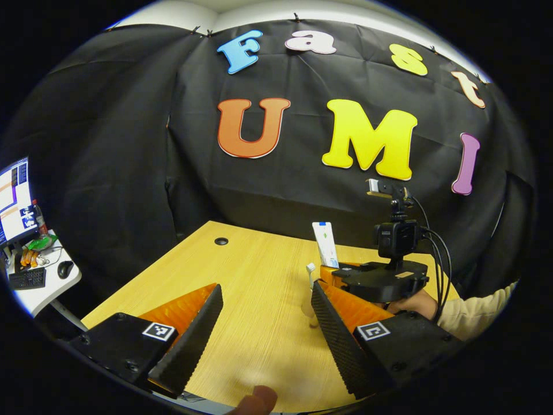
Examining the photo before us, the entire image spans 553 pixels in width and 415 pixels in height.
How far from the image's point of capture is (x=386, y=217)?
594 millimetres

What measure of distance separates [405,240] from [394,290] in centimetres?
8.6

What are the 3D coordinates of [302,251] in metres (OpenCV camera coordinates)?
(0.089, 0.164, 0.617)

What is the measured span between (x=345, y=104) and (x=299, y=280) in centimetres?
64.5

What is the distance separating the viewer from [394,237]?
0.216 metres

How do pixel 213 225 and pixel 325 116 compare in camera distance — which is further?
pixel 213 225

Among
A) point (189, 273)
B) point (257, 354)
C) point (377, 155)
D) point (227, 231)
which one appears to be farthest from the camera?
point (227, 231)

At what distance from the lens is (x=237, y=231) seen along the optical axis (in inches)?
27.17

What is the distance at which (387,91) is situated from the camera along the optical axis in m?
0.468

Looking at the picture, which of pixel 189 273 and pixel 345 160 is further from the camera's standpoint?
pixel 345 160

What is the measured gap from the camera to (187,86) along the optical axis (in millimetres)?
564

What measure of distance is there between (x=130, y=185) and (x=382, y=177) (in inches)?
34.05

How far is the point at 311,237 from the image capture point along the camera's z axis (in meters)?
0.688

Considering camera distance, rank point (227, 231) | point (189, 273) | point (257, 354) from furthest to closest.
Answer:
point (227, 231) → point (189, 273) → point (257, 354)

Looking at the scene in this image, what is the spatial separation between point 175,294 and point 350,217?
1.930 ft

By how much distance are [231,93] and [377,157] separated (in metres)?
0.599

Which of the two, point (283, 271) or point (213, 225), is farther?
point (213, 225)

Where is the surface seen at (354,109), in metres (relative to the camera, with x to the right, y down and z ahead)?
(0.266, -0.375, 0.526)

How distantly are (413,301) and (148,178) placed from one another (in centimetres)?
81.8

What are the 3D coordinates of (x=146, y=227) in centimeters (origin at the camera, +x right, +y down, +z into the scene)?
(-50.9, 8.4, 62.1)

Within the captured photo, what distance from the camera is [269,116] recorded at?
1.990ft

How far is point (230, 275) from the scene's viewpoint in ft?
1.482

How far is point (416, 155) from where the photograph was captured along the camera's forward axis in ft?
1.643
